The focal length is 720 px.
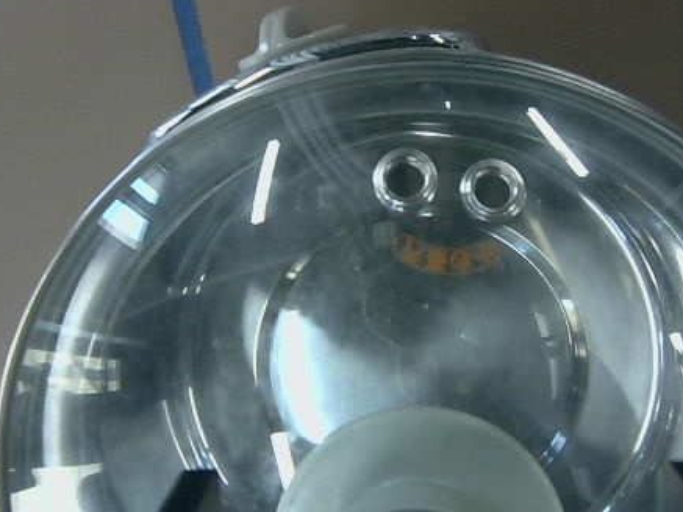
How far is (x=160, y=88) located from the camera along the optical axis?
32.9 cm

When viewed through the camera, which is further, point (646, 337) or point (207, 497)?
point (646, 337)

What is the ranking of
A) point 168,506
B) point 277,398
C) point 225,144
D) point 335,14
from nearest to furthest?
point 168,506 → point 225,144 → point 277,398 → point 335,14

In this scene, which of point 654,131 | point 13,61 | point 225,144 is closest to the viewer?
point 654,131

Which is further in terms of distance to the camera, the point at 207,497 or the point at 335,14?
the point at 335,14

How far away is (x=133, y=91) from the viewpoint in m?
0.331

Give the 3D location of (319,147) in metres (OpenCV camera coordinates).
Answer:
(-0.006, -0.032, 0.210)

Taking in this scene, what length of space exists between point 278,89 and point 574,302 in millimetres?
131

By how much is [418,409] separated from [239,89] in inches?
3.75

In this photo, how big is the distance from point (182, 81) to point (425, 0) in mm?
115

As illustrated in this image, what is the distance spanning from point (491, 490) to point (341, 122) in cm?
10.4

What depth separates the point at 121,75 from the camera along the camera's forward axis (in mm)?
330

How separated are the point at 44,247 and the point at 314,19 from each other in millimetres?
167

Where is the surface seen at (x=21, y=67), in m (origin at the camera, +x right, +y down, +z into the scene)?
(-0.146, -0.086, 0.335)

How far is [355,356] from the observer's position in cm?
26.8

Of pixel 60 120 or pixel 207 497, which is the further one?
pixel 60 120

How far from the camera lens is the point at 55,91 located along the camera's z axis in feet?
1.100

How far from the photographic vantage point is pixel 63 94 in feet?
1.099

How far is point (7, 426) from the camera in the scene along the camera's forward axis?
21.1 cm

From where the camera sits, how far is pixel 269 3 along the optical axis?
0.316m

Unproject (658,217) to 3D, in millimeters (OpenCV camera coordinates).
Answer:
(91, -11, 202)

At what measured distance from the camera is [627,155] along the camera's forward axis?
188 millimetres

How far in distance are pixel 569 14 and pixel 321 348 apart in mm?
177
